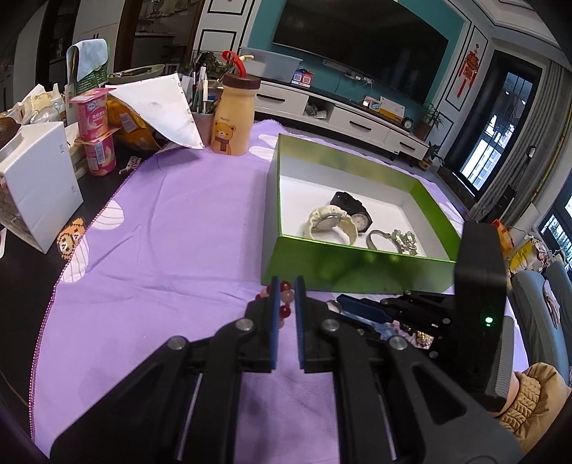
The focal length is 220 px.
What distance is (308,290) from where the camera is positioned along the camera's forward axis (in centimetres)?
21.4

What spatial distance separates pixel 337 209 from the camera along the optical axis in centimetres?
25.6

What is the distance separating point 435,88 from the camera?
1653 mm

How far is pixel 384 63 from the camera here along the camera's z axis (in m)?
1.519

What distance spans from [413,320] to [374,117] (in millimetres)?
2023

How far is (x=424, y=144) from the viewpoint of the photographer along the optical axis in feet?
6.341

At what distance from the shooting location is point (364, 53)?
1.467 metres

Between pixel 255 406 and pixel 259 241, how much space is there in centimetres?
17.1

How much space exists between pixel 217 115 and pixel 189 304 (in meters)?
0.292

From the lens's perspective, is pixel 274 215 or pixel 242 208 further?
pixel 242 208

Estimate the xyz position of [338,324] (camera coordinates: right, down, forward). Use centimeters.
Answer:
(2.1, 3.8, 7.8)

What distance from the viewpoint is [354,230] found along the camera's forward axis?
0.264 m

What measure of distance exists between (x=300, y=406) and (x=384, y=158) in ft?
7.484

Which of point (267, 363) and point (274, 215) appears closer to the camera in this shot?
point (267, 363)

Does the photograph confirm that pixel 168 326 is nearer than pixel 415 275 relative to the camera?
Yes

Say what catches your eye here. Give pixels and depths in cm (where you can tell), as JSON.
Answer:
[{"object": "yellow bear bottle", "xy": [232, 118], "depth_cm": 31.6}, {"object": "white box", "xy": [36, 186]}, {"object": "pen cup", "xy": [202, 121], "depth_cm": 32.5}, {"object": "purple cloth", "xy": [172, 232], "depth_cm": 21.7}, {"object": "white paper sheet", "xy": [161, 107], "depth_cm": 28.7}]

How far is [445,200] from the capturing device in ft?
1.831

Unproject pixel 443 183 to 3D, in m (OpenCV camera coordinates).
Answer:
(2.042, -0.554, 2.279)
